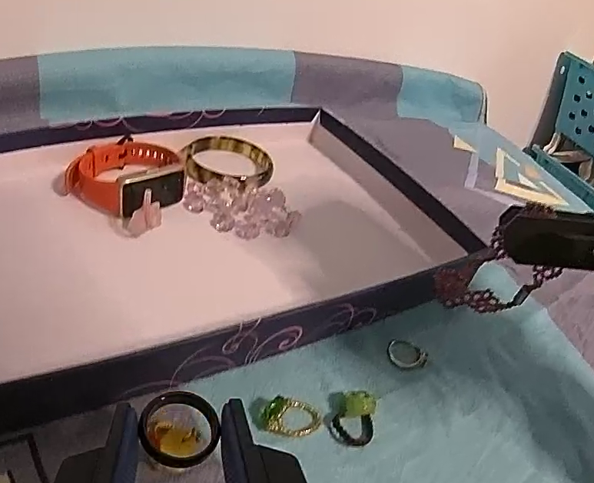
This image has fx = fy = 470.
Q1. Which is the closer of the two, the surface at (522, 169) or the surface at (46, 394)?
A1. the surface at (46, 394)

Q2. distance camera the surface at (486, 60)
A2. 676 millimeters

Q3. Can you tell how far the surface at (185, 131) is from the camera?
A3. 321 millimeters

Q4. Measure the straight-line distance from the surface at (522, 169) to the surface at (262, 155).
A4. 351 millimeters

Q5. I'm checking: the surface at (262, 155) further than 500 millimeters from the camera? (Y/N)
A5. N

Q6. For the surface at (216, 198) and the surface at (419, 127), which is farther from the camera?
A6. the surface at (419, 127)

